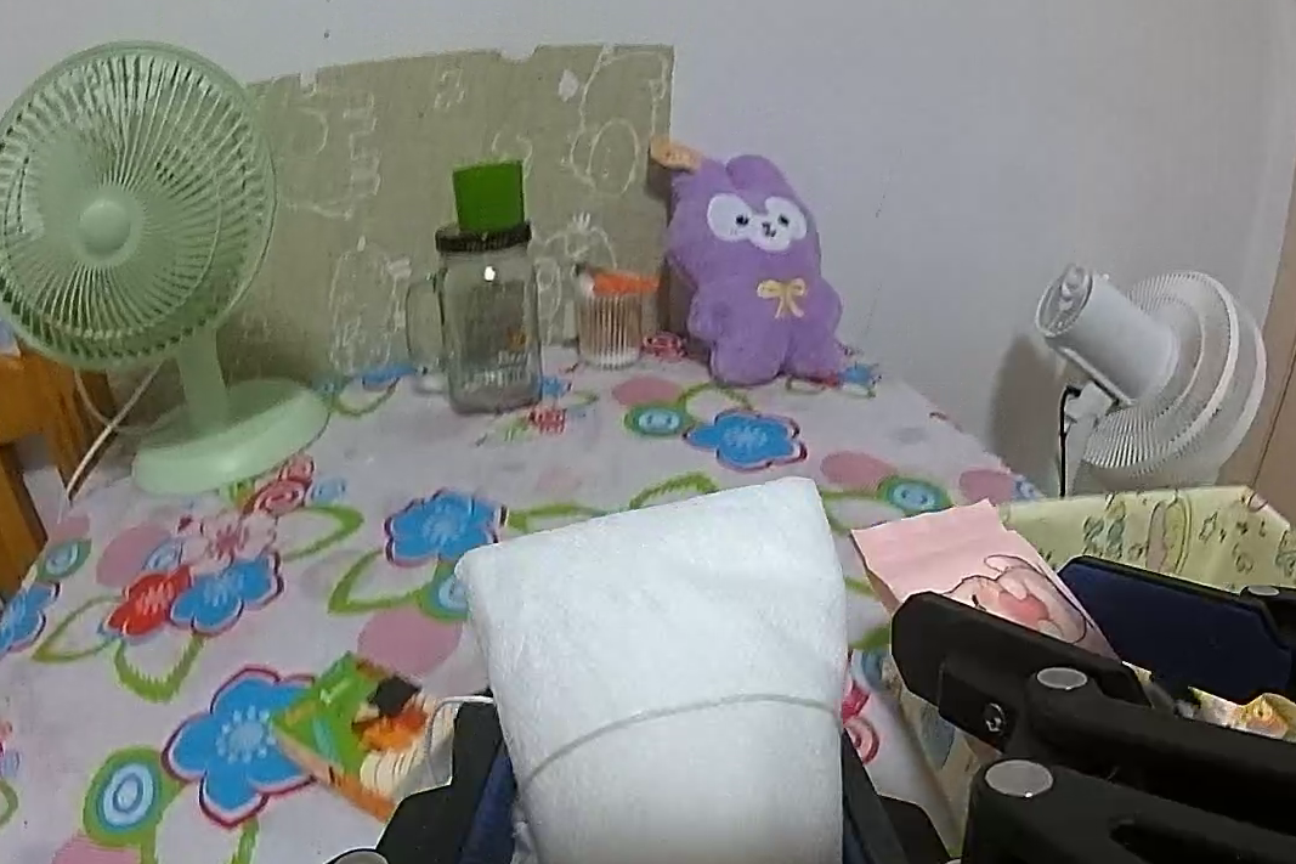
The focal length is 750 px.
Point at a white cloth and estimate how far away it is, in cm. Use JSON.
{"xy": [665, 650], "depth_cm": 10.2}
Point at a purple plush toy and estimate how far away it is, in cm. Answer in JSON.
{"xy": [767, 310], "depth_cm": 58.7}
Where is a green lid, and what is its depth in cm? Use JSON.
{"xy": [490, 201], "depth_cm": 48.8}
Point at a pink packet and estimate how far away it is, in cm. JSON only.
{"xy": [962, 551], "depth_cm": 15.0}
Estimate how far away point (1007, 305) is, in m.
0.824
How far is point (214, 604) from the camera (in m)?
0.374
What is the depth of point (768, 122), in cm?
63.4
